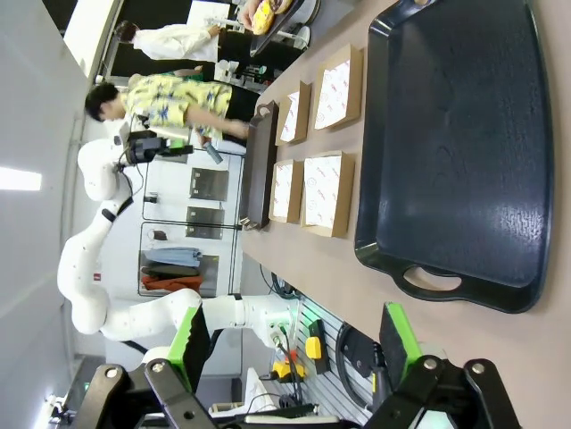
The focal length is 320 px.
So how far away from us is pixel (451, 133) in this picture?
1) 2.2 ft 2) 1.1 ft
2
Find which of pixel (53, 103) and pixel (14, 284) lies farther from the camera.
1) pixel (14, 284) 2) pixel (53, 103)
2
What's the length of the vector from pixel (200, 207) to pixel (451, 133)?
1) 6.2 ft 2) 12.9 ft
2
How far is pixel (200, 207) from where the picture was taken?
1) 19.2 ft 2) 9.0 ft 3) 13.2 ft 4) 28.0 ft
3
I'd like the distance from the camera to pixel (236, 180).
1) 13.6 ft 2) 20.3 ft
1
